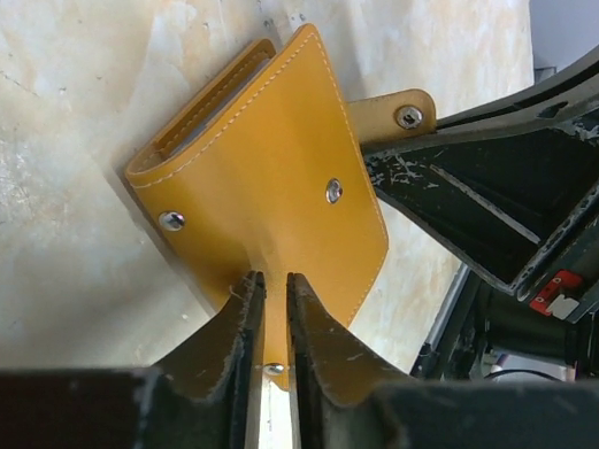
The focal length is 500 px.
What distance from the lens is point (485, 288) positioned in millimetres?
370

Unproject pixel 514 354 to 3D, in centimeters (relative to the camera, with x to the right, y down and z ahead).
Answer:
(15.4, 9.3, 36.4)

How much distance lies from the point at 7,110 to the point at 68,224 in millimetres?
29

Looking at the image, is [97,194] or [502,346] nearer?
[97,194]

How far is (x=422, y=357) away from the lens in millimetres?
319

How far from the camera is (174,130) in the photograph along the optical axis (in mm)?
136

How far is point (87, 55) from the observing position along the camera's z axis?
0.378ft

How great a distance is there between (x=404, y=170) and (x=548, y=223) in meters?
0.05

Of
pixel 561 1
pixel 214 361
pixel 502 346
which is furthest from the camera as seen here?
pixel 561 1

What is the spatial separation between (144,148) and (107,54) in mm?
25

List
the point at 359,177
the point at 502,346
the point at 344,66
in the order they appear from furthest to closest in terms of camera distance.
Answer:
the point at 502,346 > the point at 344,66 > the point at 359,177

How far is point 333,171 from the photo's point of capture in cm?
17.3

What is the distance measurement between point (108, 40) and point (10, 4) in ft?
0.08

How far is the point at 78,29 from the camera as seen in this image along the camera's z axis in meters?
0.11

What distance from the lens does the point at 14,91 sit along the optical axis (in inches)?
4.03

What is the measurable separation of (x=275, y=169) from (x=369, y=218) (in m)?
0.06

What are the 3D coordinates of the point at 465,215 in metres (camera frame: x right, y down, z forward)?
(0.062, -0.003, 0.189)

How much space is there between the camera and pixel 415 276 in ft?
0.97

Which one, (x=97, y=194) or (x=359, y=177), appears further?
(x=359, y=177)

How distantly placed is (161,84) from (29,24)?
0.04 metres

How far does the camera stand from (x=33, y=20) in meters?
0.10

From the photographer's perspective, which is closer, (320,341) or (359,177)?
(320,341)

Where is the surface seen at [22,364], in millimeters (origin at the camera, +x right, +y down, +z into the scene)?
(-64, 32, 110)
